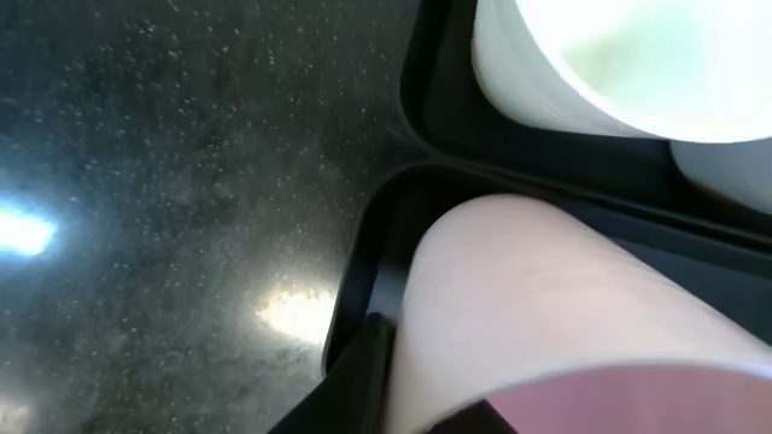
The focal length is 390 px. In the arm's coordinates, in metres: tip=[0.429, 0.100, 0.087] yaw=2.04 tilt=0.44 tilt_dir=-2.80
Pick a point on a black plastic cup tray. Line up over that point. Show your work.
Black plastic cup tray: pixel (368, 271)
Going straight down, the gripper lands at: (379, 302)
Offset right in the image ≈ -0.004 m
Offset up in the image ≈ 0.013 m
Image right, in the arm's axes = (cos(yaw), sin(yaw)) = (cos(2.04), sin(2.04)) = (-0.452, 0.892)
Image up, in the arm's axes = (-sin(yaw), cos(yaw)) = (-0.892, -0.452)
Move = offset right × image right + offset up × image up = -0.004 × (-0.452, 0.892) + 0.013 × (-0.892, -0.452) = (-0.010, -0.009) m
Goal = tip + move = (0.429, 0.100) + (-0.010, -0.009) = (0.419, 0.091) m
Length of the move = √((-0.010)² + (-0.009)²) = 0.013 m
Lined up to begin with (within 0.02 m)? 0.013 < 0.02, so yes
